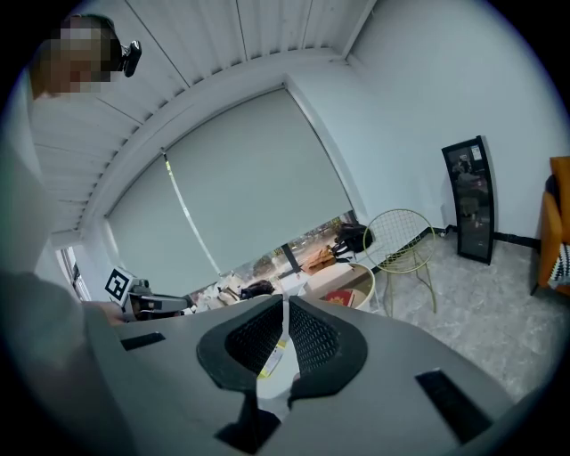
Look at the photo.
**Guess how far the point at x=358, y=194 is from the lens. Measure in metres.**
1.28m

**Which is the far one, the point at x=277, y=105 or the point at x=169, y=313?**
the point at x=277, y=105

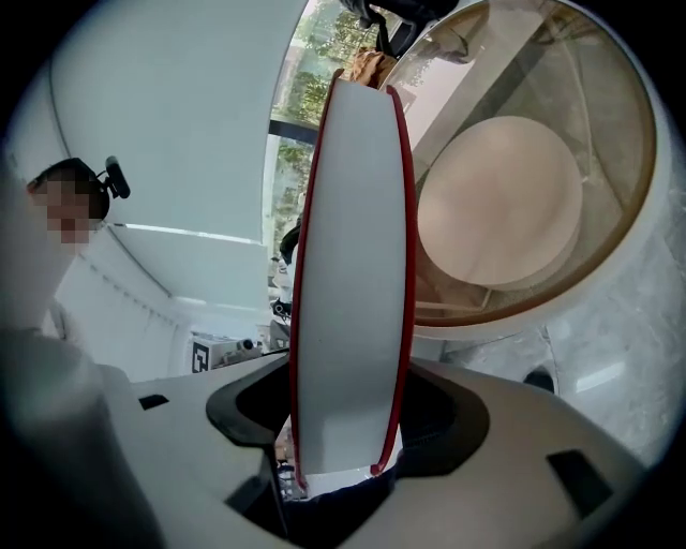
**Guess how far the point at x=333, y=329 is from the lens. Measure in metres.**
0.07m

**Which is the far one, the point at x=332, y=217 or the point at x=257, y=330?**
the point at x=257, y=330

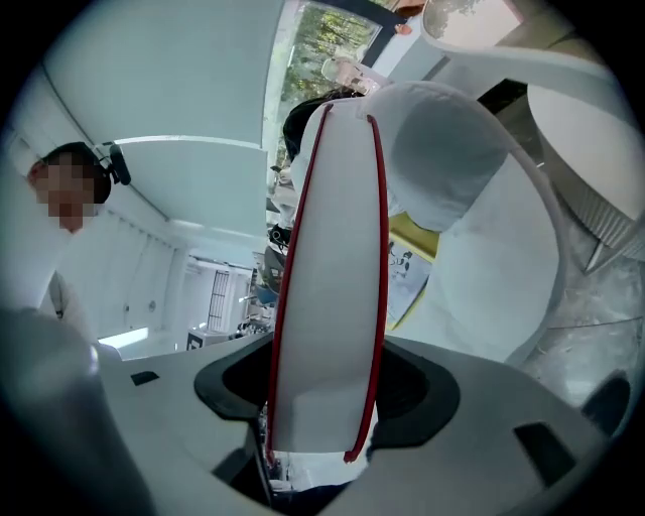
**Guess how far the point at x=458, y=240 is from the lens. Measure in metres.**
0.25m

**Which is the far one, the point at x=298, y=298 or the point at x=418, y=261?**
the point at x=418, y=261

